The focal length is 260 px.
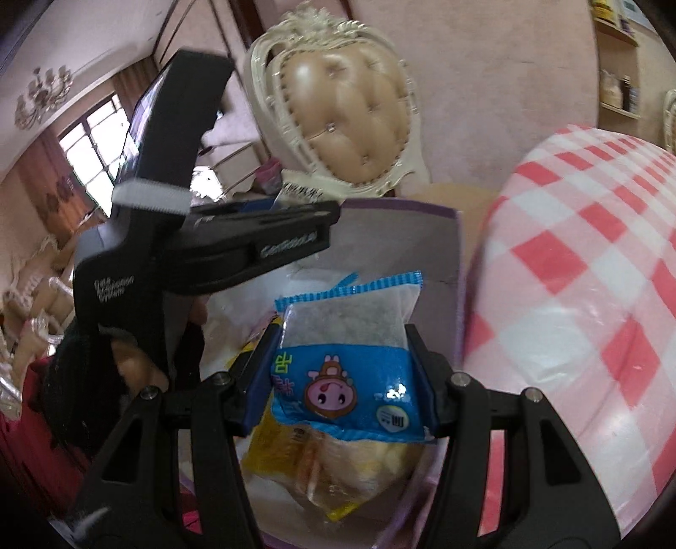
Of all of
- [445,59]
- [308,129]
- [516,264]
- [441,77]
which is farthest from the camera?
[441,77]

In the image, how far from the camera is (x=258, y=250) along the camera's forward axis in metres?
0.093

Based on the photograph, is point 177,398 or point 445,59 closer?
point 177,398

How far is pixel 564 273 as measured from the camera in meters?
0.139

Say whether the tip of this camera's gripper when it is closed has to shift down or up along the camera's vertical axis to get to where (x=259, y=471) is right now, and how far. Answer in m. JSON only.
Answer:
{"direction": "down", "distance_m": 0.167}

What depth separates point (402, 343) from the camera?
0.313 ft

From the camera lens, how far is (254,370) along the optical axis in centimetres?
8.4

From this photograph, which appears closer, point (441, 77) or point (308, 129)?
point (308, 129)

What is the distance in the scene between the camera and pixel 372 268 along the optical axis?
1.106 ft

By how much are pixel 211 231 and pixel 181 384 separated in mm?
91

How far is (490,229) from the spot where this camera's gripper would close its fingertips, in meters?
0.161

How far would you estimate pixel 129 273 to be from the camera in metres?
0.064

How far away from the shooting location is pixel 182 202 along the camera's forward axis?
0.078 meters

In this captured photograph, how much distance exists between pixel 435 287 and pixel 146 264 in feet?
0.974

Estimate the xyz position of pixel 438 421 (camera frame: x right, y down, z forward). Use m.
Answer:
(0.028, 0.046, 0.061)

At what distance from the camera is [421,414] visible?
0.243 feet

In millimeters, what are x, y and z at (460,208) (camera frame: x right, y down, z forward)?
(309, -139, 613)

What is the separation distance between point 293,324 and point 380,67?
68.4cm

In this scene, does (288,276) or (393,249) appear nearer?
(393,249)

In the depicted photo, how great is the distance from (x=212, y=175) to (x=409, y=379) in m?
2.274

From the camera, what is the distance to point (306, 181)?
198 mm

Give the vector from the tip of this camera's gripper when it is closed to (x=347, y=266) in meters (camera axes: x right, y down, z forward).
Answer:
(0.007, -0.031, 0.223)

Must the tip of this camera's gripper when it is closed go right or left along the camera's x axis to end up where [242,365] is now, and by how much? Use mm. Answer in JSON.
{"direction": "left", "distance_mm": 38}

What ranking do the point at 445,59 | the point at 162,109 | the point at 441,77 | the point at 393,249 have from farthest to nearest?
the point at 441,77 → the point at 445,59 → the point at 393,249 → the point at 162,109

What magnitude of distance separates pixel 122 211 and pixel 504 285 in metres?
0.207

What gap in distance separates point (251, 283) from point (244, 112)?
2159 millimetres

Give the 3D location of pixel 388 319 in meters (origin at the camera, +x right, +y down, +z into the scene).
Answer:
(0.020, 0.023, 0.104)
